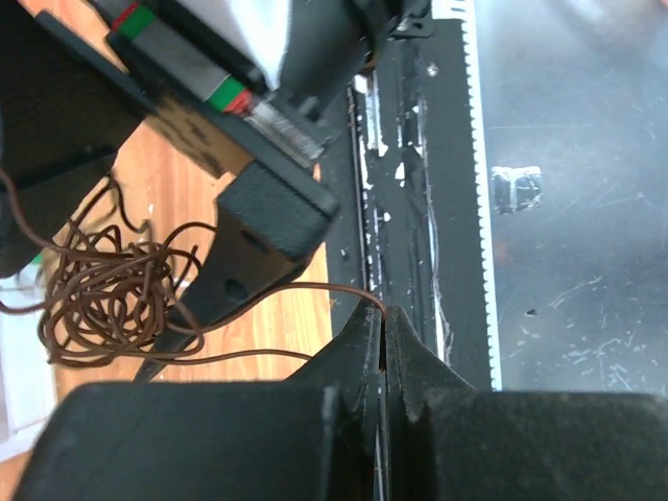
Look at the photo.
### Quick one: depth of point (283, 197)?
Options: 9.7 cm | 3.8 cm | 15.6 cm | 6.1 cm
9.7 cm

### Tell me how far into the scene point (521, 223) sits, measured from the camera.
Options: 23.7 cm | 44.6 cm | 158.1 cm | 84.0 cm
44.6 cm

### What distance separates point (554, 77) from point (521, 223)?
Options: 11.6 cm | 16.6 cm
16.6 cm

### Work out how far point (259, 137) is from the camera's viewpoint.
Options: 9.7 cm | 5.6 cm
9.7 cm

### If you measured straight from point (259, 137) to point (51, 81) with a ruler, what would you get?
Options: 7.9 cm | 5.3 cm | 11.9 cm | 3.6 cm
7.9 cm

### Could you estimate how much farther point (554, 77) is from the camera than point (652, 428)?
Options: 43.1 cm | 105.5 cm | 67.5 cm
43.1 cm

